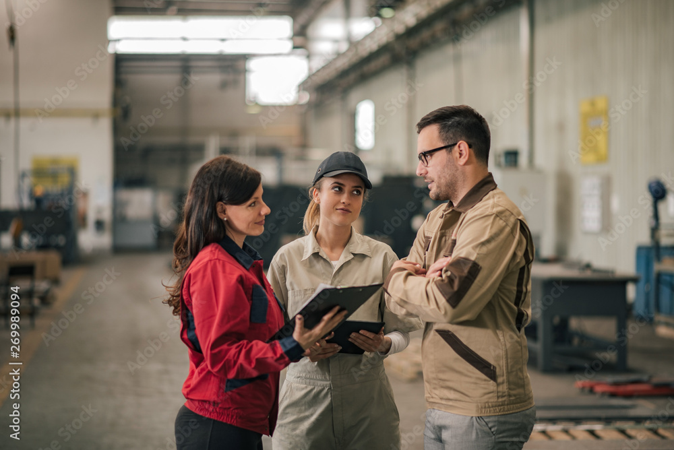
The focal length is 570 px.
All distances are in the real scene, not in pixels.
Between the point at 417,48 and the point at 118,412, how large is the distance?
12.6m

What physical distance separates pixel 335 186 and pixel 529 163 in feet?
30.6

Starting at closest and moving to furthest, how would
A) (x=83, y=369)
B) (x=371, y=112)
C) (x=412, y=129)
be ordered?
(x=83, y=369) → (x=412, y=129) → (x=371, y=112)

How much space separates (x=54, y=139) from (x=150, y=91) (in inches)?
209

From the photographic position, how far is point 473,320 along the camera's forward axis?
167 centimetres

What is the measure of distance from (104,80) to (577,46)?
15734 mm

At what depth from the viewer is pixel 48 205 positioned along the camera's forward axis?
52.1ft

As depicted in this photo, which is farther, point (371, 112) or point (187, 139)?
point (187, 139)

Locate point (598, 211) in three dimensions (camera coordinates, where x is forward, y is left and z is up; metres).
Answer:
(9.01, -4.14, 0.21)

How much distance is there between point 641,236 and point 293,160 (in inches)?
375

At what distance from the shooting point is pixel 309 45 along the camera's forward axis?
22.5 m

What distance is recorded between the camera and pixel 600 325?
8.21 m

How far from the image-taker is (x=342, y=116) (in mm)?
21172

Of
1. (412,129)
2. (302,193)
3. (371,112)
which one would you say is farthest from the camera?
(371,112)

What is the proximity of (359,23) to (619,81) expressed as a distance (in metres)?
11.4

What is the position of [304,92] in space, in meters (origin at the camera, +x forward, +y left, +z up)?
(22.34, 1.26, 5.21)

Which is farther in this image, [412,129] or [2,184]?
[2,184]

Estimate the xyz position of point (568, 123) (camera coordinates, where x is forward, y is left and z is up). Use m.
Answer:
(9.74, -3.97, 1.74)

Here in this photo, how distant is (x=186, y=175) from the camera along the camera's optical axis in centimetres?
2386

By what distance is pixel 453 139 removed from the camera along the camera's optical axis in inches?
68.2

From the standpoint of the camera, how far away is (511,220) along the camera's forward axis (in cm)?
168

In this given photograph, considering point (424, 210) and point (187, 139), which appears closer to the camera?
point (424, 210)

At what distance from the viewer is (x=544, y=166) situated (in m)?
10.4
